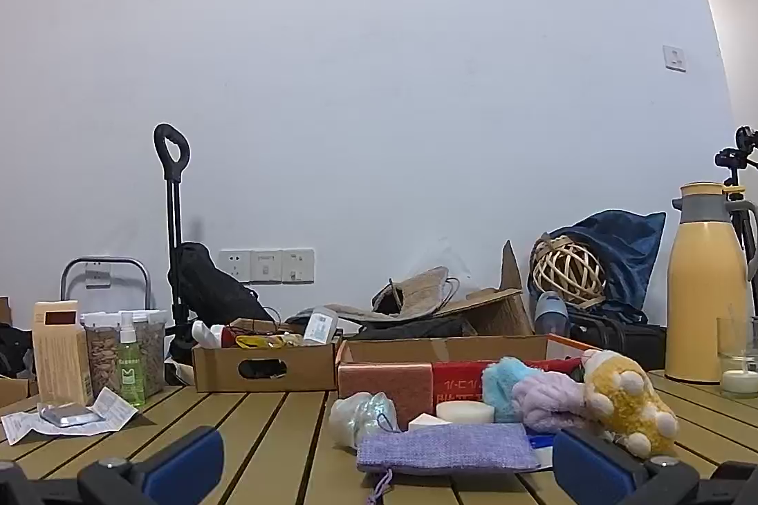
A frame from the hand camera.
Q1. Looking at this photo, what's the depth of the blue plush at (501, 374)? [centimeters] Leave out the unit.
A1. 50.7

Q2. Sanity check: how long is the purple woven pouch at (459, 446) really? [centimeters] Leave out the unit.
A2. 13.4

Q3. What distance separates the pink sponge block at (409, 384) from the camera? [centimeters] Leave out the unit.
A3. 52.4

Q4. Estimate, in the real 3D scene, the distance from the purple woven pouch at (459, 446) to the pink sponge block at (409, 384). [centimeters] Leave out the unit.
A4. 15.4

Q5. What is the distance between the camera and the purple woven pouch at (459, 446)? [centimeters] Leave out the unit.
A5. 37.6

